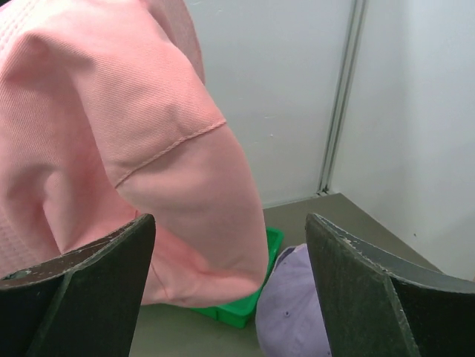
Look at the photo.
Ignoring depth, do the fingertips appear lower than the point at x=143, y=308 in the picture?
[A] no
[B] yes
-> A
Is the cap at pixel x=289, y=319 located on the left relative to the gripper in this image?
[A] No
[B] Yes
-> A
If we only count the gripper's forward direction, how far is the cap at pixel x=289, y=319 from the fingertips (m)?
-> 0.005 metres
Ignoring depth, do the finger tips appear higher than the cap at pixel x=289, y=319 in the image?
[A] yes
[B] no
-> A
